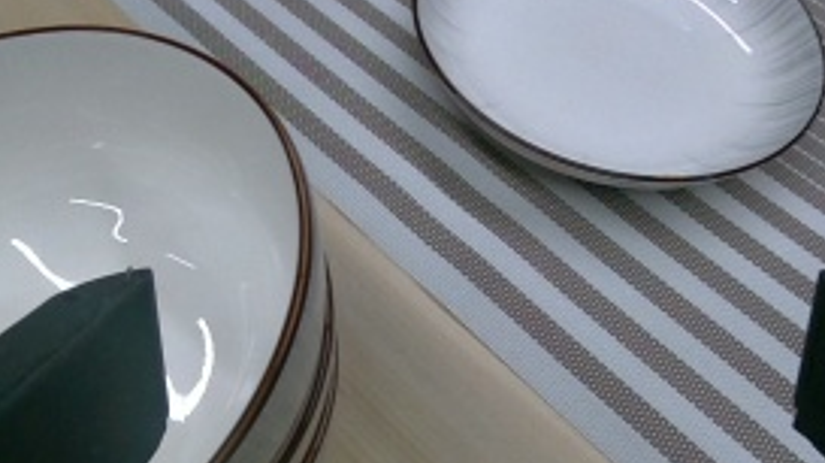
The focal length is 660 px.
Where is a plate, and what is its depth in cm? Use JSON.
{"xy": [621, 37], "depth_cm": 31.9}
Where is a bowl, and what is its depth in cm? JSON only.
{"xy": [64, 155], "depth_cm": 16.0}
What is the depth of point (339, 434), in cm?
22.0
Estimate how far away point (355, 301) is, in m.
0.25
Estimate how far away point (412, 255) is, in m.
0.26
